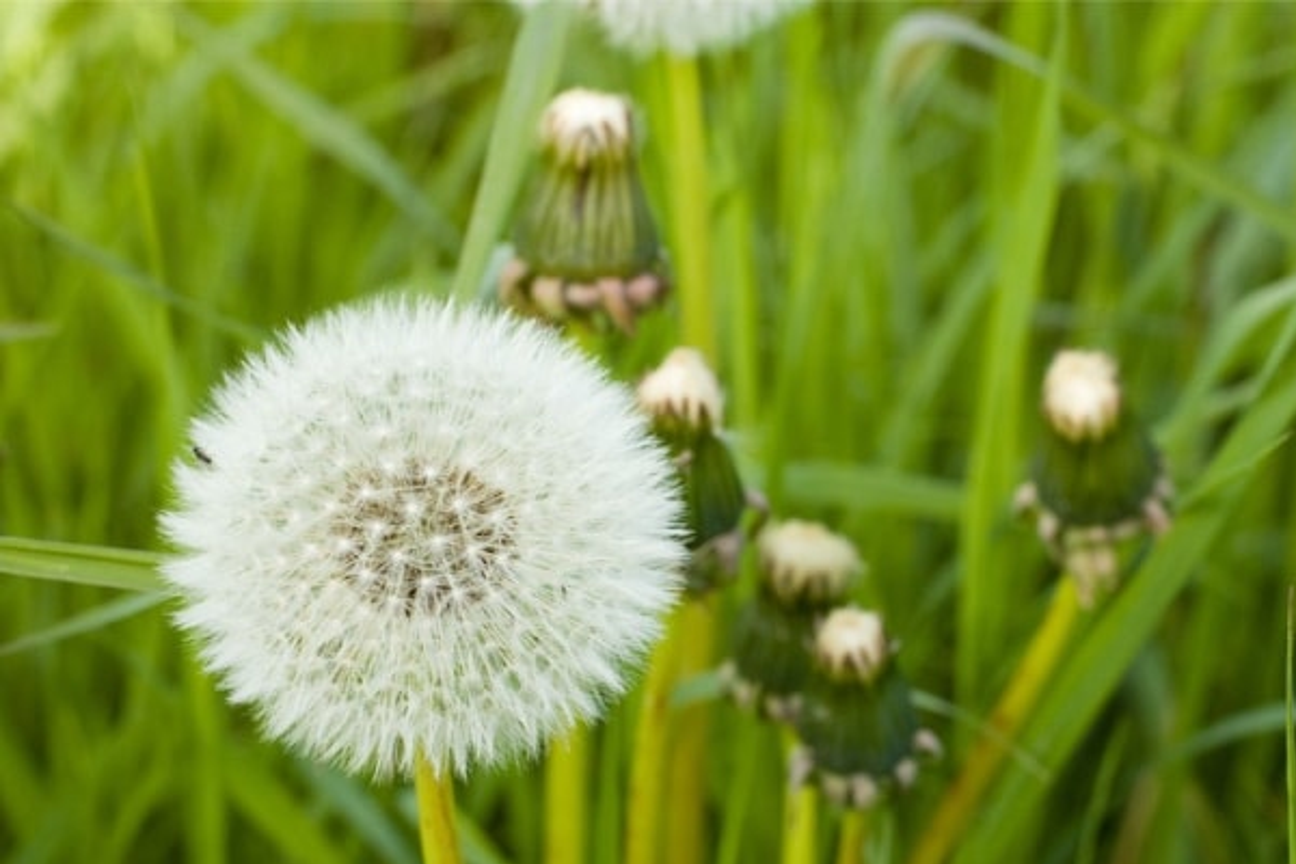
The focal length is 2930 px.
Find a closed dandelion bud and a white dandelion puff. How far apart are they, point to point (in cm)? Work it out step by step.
Closed dandelion bud: at (1094, 471), depth ≈ 31.1 cm
White dandelion puff: at (422, 538), depth ≈ 25.2 cm
Offset in the image plane ≈ 6.5 cm
Depth offset = 31.1 − 25.2 = 5.9 cm
Distance = √(offset in the image plane² + depth offset²) = √(6.5² + 5.9²) = 8.8 cm
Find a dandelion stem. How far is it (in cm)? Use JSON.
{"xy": [966, 795], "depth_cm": 32.7}
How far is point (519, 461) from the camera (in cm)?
25.7
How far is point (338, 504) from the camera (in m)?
0.255
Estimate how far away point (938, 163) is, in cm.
47.5
